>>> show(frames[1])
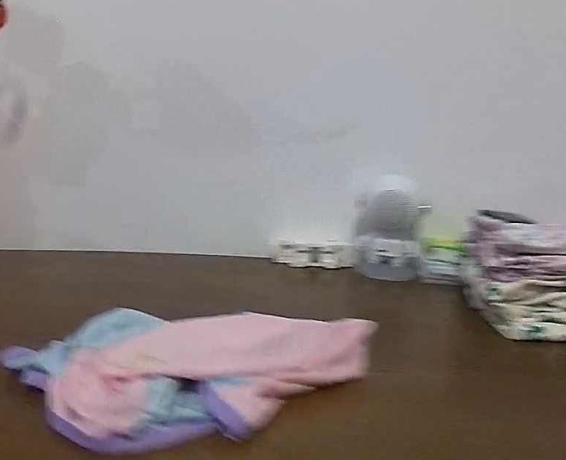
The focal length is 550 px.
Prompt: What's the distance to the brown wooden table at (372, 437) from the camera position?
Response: 32.7 cm

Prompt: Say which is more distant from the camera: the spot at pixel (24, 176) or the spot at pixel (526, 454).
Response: the spot at pixel (24, 176)

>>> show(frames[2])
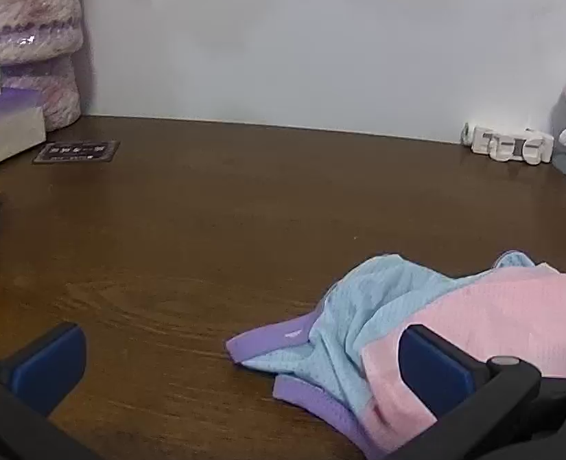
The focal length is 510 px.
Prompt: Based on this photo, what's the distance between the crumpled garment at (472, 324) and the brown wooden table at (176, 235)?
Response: 22.9 cm

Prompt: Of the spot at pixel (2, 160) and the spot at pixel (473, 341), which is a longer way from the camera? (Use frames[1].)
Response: the spot at pixel (2, 160)

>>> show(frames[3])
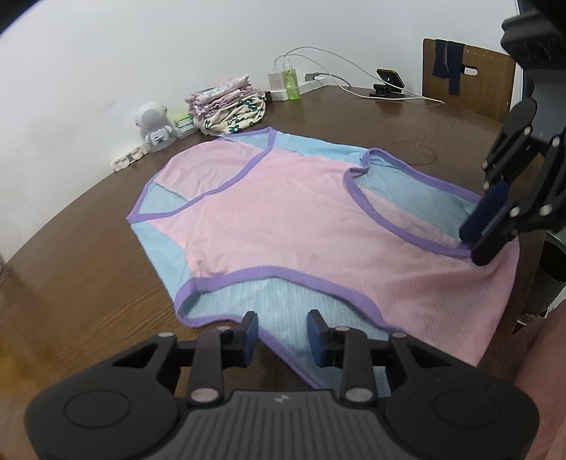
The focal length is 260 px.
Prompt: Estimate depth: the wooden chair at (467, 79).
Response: 63.2 cm

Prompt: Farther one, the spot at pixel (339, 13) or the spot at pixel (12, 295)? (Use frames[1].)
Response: the spot at pixel (339, 13)

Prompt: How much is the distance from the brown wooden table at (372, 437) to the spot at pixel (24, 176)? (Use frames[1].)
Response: 66.7 cm

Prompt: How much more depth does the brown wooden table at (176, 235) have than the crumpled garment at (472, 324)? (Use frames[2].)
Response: 12.8 cm

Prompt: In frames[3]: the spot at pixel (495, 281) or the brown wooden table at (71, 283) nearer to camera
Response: the spot at pixel (495, 281)

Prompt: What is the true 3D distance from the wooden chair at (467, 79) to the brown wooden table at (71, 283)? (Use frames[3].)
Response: 126.7 cm

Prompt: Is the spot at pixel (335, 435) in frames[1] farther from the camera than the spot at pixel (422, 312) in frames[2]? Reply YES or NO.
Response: YES

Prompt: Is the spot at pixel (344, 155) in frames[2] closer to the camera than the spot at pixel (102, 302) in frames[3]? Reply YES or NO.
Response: NO

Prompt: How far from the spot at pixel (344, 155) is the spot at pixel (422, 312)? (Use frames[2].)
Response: 29.2 cm

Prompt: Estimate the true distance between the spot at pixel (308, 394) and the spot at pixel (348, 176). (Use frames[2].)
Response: 29.2 cm

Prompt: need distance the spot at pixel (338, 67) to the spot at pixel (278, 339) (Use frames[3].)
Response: 100.7 cm

